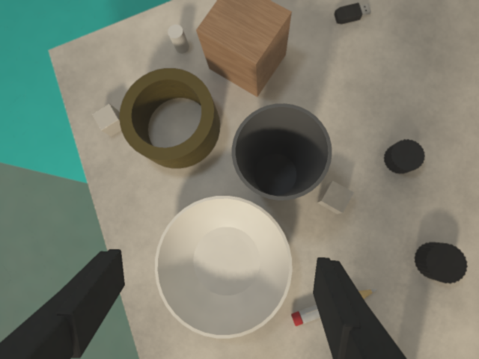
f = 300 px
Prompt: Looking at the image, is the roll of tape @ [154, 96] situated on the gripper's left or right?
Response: Going by the photo, left.

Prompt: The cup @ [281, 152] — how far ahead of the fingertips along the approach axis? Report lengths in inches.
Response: That'd be 9in.

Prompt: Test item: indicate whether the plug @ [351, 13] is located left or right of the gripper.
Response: I'm going with right.

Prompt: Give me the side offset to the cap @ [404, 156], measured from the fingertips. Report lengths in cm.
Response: About 18cm to the right, I think.

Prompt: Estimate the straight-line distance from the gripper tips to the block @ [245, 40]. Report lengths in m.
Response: The fingertips are 0.24m from the block @ [245, 40].

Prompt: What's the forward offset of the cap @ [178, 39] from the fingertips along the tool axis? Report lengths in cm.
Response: 27cm ahead.

